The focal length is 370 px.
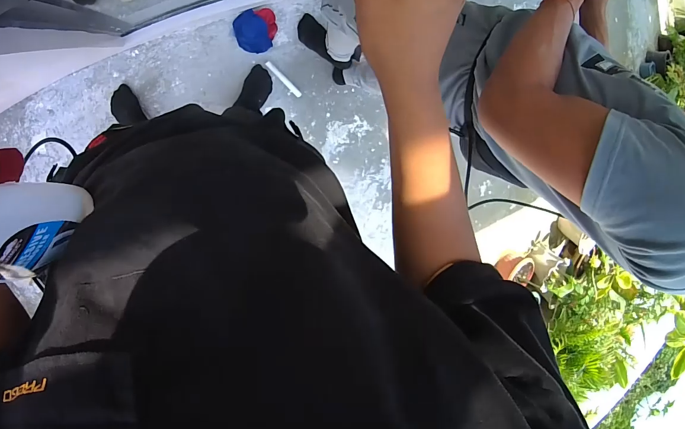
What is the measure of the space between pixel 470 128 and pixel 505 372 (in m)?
0.408

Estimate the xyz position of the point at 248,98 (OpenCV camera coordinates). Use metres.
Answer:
(-0.303, -0.389, 1.146)

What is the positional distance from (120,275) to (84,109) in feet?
3.567

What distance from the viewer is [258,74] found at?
3.766 ft

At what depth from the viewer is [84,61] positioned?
2.868 feet

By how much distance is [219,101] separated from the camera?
3.695 feet

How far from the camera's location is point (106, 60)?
911 millimetres

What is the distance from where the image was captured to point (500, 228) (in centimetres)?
202.5

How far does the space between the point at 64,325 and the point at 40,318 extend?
0.059 m

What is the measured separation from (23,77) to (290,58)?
0.940 metres

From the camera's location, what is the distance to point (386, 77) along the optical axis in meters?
0.245

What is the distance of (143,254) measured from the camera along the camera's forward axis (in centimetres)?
22.4

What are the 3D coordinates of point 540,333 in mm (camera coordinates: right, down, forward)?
(173, 98, 265)

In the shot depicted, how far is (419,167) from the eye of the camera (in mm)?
281

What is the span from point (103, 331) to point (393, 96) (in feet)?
0.811

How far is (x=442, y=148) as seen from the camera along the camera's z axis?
278mm

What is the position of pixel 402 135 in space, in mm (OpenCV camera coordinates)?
(48, -59, 275)

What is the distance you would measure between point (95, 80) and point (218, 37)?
0.437 metres
